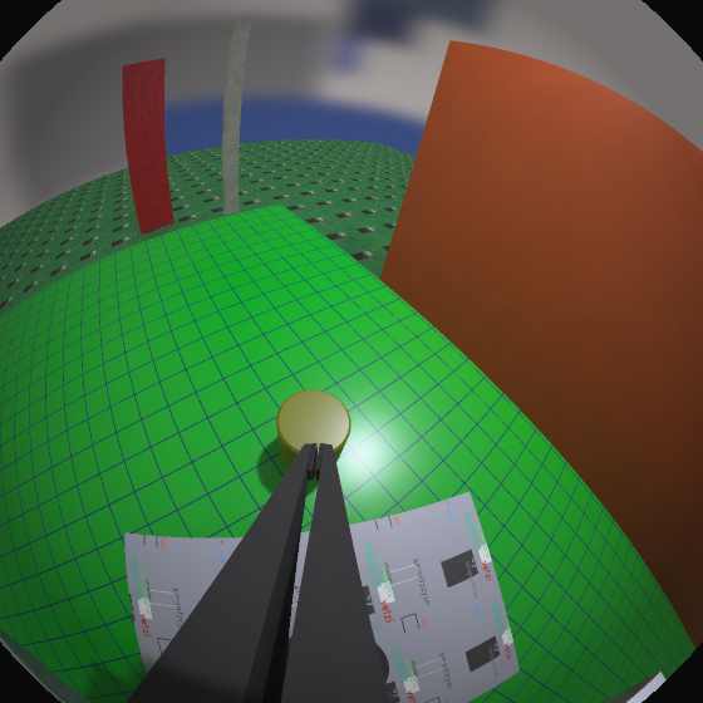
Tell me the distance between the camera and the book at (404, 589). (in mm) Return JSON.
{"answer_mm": 98}
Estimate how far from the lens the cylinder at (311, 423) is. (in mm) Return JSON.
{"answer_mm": 130}
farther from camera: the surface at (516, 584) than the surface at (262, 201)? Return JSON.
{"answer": false}
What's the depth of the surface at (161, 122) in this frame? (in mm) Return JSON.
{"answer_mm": 918}
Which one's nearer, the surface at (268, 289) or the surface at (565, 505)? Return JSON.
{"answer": "surface at (565, 505)"}
